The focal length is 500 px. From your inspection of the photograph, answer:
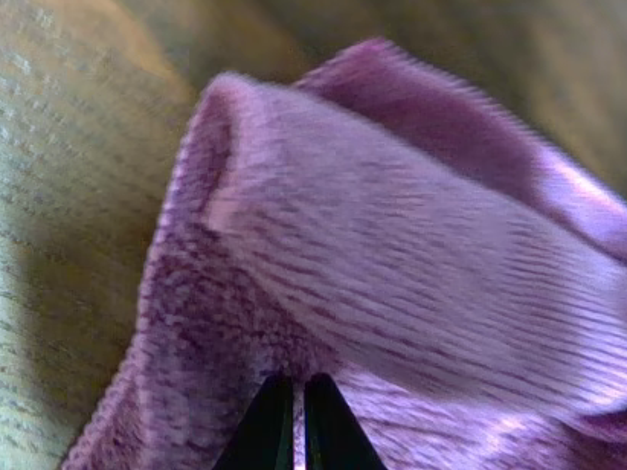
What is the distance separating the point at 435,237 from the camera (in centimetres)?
9.1

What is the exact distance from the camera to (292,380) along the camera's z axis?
91mm

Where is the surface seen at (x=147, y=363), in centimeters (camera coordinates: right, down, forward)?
(-2.9, 2.3, 8.7)

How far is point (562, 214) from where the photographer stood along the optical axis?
117mm

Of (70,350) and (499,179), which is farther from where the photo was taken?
(499,179)

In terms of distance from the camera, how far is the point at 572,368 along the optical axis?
0.104 meters

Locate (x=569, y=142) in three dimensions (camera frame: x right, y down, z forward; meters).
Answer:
(0.066, -0.024, 0.131)

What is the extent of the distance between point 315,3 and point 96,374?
81mm

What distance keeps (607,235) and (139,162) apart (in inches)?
4.32

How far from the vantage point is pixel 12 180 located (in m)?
0.078

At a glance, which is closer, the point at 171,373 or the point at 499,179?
the point at 171,373

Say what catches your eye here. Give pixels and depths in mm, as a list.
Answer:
- cloth (411, 267): 89 mm

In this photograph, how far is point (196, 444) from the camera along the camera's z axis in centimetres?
9.0

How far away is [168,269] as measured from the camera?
8.5cm

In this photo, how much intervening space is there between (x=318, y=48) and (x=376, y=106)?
0.016m

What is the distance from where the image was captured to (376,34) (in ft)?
0.325
